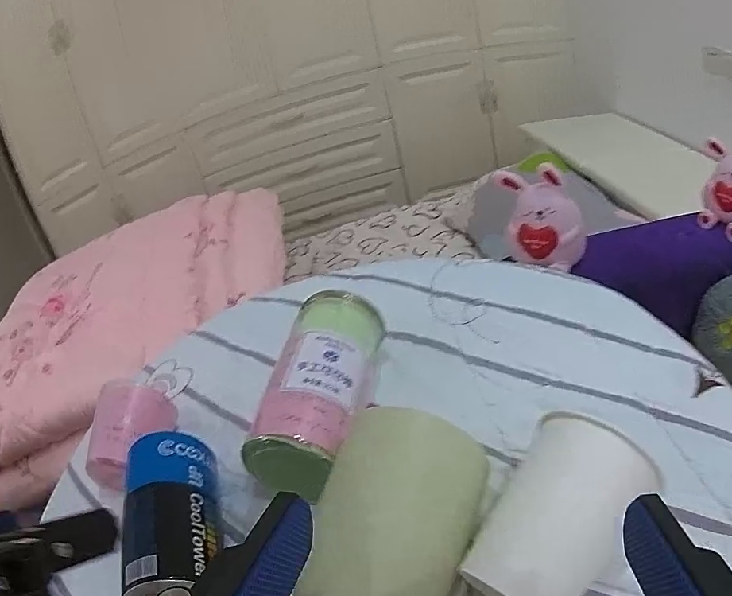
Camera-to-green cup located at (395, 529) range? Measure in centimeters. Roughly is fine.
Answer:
Roughly 19 cm
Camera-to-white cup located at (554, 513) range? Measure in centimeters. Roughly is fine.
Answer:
Roughly 17 cm
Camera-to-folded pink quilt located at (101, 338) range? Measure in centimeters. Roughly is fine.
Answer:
Roughly 92 cm
